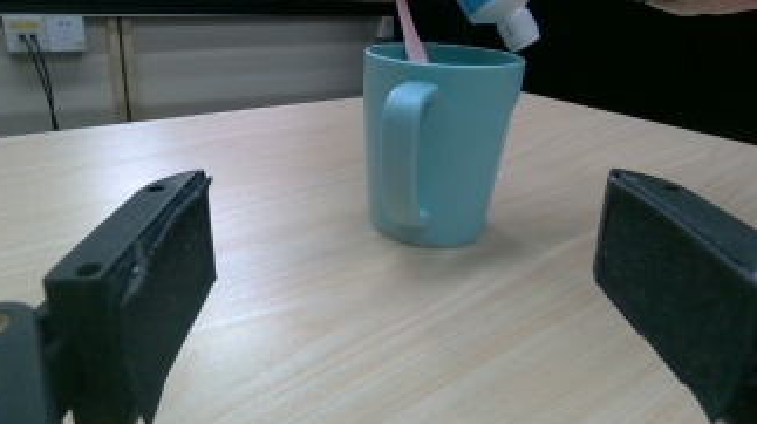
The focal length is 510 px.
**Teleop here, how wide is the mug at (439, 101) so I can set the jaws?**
7.1 cm

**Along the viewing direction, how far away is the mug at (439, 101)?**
24.1 cm

